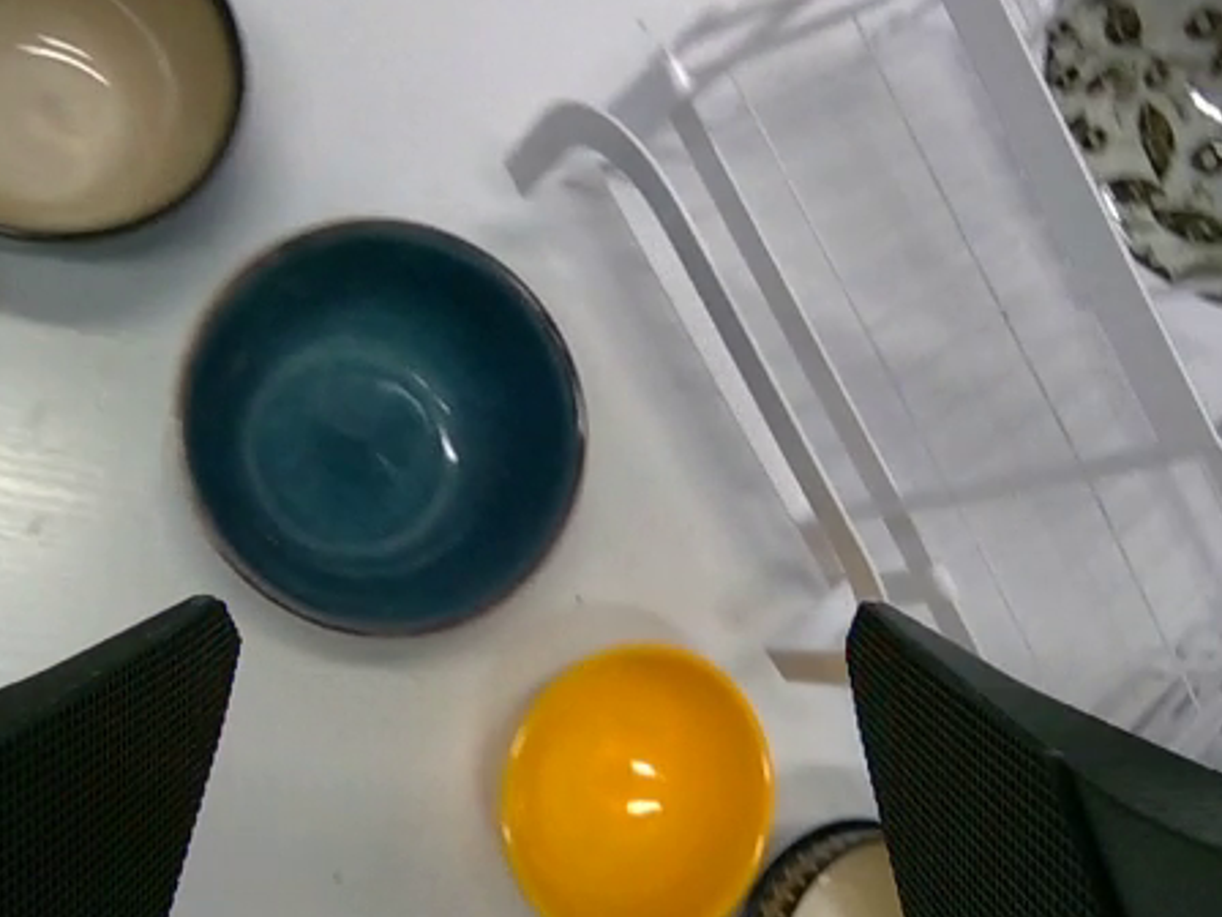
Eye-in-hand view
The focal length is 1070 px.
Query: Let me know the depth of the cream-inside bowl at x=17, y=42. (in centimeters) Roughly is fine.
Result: 36
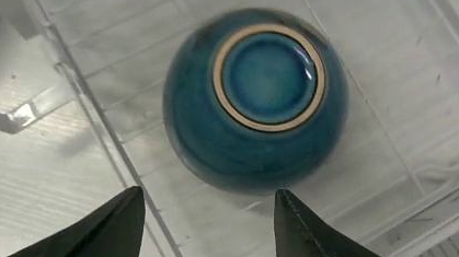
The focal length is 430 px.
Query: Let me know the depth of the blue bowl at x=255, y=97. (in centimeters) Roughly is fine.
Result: 22
